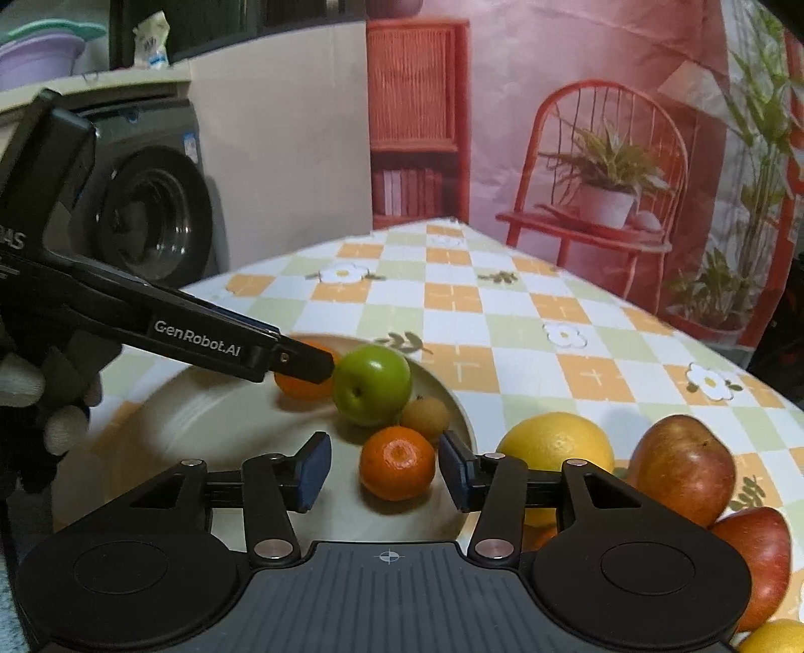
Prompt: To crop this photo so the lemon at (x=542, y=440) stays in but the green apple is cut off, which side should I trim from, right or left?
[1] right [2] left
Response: 2

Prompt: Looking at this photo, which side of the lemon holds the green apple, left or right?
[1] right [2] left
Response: 2

